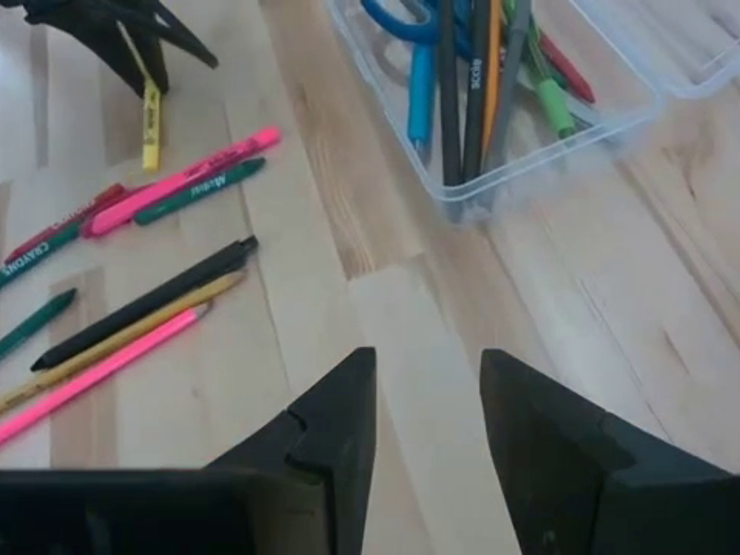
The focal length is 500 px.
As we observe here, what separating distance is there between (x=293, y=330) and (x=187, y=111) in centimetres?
18.9

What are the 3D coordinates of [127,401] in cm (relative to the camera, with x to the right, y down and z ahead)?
(-12.9, 6.6, 26.9)

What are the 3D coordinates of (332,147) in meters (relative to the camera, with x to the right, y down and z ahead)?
(-0.023, -0.080, 0.311)

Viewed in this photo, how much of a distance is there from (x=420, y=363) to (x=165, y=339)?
0.463 ft

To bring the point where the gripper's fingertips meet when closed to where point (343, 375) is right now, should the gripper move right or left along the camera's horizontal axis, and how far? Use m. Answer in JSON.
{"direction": "left", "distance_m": 0.018}

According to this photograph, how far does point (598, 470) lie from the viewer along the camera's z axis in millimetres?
59

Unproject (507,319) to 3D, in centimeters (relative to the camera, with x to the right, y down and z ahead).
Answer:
(6.7, 2.1, 24.3)

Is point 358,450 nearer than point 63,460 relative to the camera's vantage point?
Yes

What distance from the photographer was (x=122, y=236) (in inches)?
12.49

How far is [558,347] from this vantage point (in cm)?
23.2

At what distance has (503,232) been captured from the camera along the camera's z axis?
0.26m

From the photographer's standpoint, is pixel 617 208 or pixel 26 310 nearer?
pixel 617 208

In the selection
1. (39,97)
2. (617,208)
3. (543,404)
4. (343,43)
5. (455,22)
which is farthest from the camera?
(39,97)

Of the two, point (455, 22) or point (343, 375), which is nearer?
point (343, 375)

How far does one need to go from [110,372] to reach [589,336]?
0.25 metres

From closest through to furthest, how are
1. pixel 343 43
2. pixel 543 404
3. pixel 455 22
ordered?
pixel 543 404 → pixel 455 22 → pixel 343 43

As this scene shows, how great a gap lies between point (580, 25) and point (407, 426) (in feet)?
0.87

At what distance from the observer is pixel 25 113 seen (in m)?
0.39

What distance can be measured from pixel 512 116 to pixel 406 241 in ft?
0.33

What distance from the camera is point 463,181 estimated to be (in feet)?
0.88

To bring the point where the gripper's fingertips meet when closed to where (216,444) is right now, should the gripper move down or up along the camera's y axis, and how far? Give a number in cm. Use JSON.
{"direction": "down", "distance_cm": 6.3}

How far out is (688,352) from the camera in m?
0.22

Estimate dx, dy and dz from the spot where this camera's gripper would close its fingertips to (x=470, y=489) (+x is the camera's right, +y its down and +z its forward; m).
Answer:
(0.030, 0.072, 0.107)

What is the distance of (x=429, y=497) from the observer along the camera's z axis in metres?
0.22

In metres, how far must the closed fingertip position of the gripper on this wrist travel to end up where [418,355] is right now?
0.14

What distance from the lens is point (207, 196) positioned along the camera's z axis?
0.32m

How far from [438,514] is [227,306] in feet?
0.50
